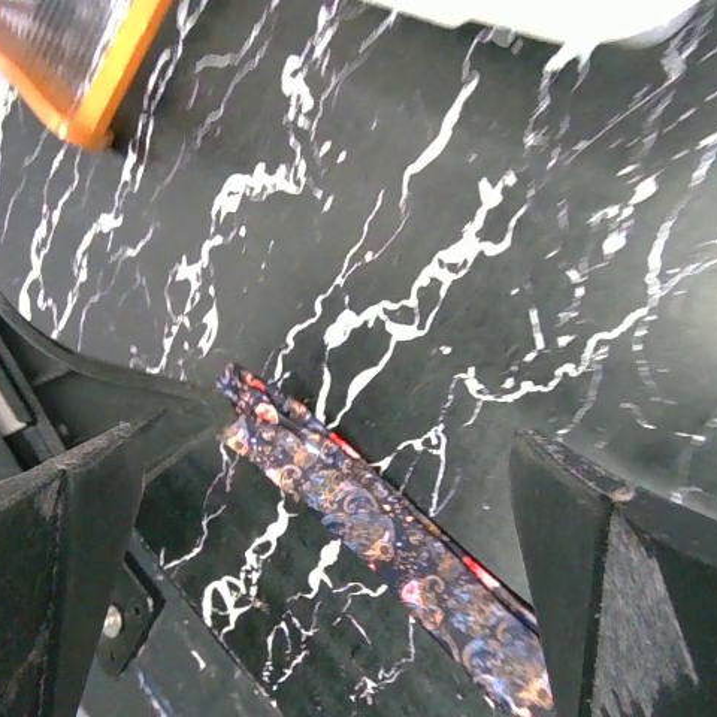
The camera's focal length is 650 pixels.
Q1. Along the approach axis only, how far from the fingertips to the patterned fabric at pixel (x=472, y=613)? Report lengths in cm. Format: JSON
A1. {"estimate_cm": 1.4}

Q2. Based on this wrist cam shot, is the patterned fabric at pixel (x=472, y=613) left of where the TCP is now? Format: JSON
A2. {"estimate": false}

